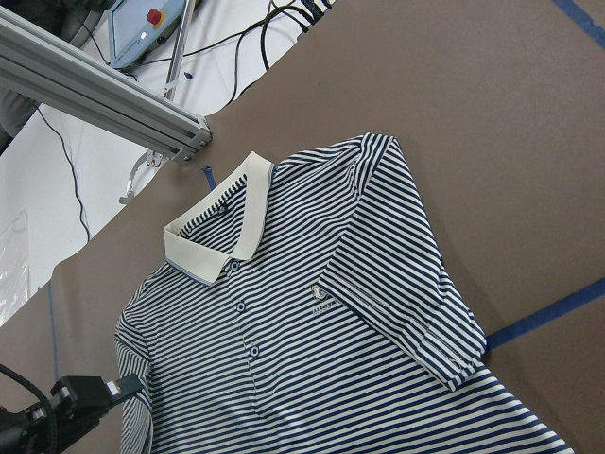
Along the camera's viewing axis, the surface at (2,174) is 1.328 m out.
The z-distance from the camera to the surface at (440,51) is 0.421 m.
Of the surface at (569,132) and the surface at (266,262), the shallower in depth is the surface at (569,132).
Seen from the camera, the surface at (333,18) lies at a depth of 0.514 m.
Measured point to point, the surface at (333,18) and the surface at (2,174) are 1.257 m apart.
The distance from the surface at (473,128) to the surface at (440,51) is 0.092 m.
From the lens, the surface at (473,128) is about 0.384 m away.
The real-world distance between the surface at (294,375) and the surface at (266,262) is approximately 0.123 m.
